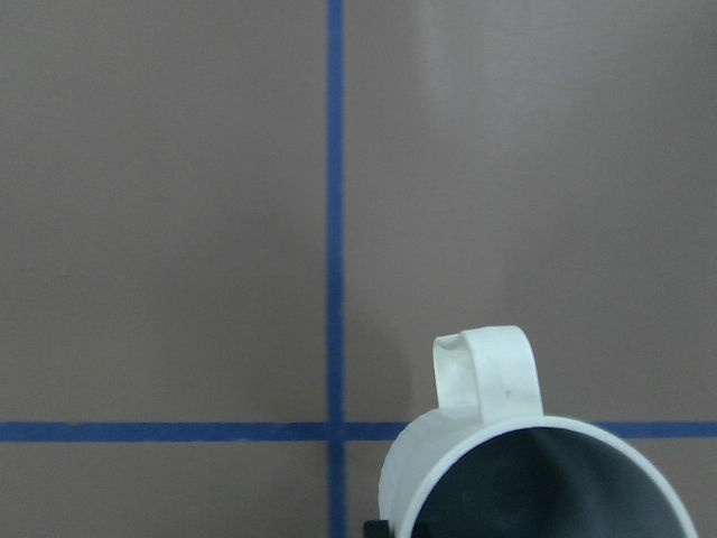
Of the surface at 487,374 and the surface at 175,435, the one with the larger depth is the surface at 175,435.
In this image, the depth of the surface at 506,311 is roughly 30.8 centimetres.
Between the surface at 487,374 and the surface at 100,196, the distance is 22.7 centimetres.
